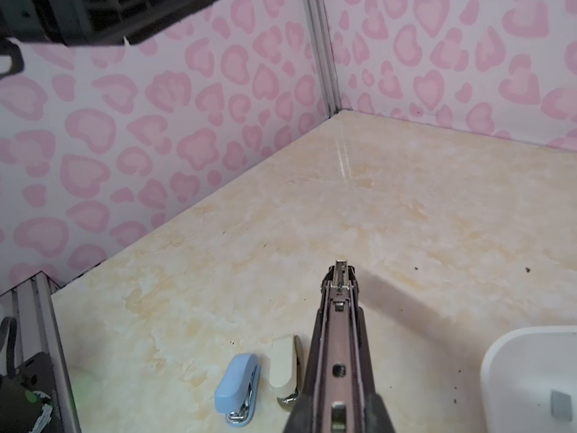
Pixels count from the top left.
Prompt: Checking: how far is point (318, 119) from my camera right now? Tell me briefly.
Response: Looking through the camera, point (318, 119) is about 886 millimeters away.

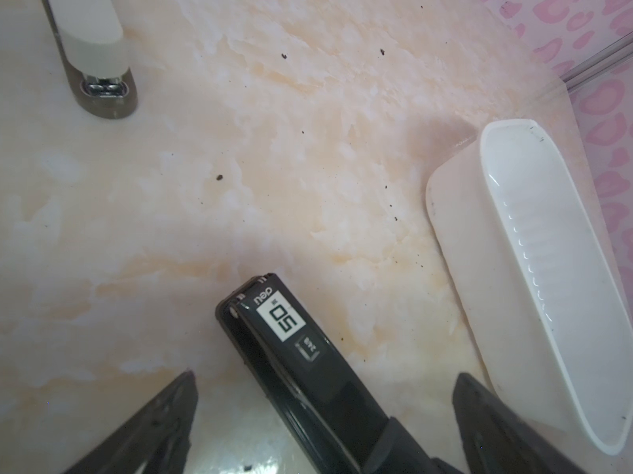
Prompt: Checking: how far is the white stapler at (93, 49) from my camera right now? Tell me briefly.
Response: Looking through the camera, the white stapler at (93, 49) is about 110 millimeters away.

